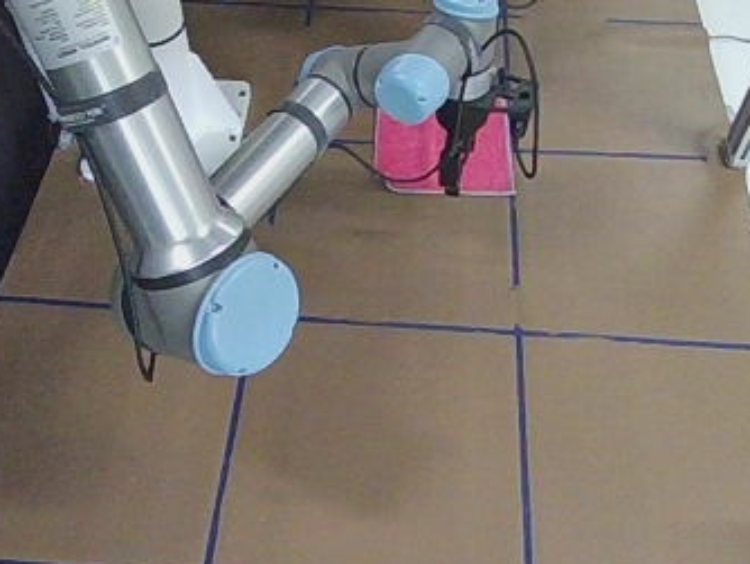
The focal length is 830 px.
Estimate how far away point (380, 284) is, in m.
1.292
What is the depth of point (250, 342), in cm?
76.1
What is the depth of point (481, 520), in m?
1.067
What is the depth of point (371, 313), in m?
1.260
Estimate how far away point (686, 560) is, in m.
1.037
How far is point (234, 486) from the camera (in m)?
1.095
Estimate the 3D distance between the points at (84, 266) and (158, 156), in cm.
67.7
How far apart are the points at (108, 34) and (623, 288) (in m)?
0.894
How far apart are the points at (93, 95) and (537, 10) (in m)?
1.291
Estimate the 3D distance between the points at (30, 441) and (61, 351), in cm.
15.1
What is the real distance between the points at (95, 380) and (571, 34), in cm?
116.2
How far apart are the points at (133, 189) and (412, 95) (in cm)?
37.3
